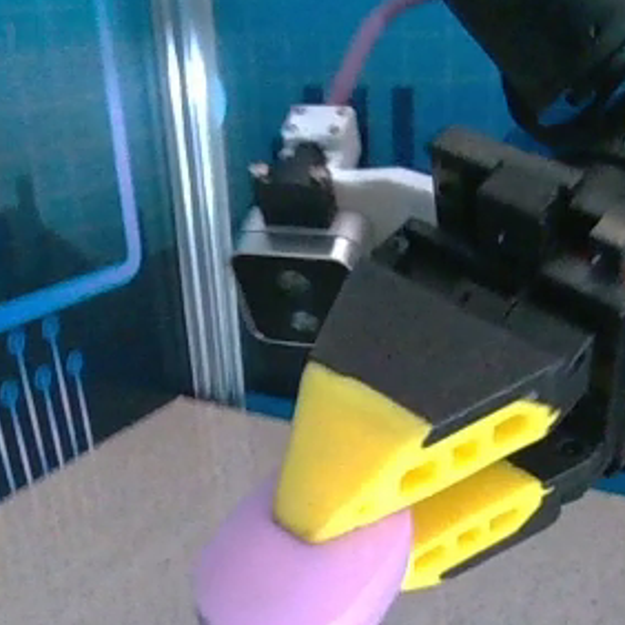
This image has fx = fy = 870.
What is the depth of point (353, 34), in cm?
70.2
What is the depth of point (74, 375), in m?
0.764
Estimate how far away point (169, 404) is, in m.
0.881
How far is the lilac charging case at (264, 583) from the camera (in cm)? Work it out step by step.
Physical size ~ 4.2 cm
Edges: (197, 566), (384, 613)
Size in pixels = sqrt((384 - 197)**2 + (613 - 566)**2) = 193 px
Depth = focal length * physical size / size in pixels = 870 * 4.2 / 193 = 18.9 cm
